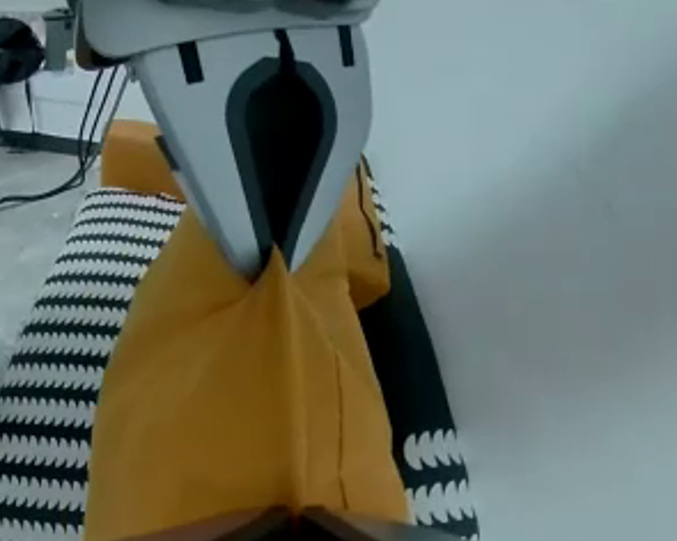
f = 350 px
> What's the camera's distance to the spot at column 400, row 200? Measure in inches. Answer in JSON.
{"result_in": 27.9}
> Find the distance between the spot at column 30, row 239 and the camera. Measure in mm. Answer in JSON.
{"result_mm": 997}
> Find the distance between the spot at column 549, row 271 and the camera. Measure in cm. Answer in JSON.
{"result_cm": 36.9}
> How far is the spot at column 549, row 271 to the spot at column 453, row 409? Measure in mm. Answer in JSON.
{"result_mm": 211}
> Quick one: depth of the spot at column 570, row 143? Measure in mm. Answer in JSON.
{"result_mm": 377}
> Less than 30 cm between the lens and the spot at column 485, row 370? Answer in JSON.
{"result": false}
